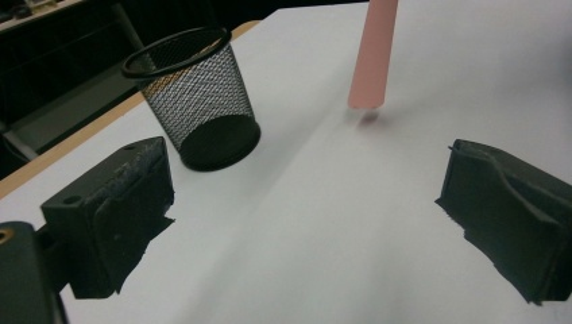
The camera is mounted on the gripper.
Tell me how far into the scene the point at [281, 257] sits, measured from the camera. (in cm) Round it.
19 cm
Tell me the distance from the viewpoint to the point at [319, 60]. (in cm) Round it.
39 cm
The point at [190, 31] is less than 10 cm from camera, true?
no
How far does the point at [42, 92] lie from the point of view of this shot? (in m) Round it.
1.38 m
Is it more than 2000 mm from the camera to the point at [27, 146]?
no
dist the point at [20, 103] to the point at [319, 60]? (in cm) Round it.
156 cm
